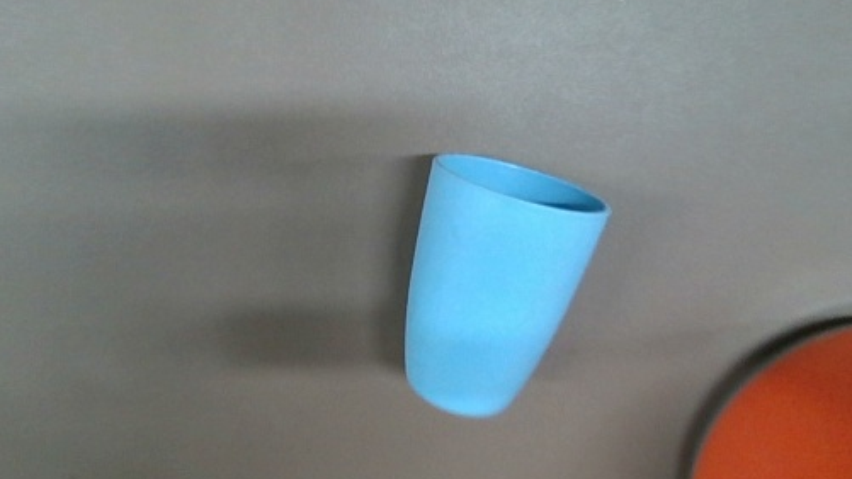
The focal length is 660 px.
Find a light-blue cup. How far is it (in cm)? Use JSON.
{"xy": [511, 231], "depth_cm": 25.9}
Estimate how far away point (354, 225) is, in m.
0.322
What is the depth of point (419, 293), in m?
0.291
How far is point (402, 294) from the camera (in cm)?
33.4
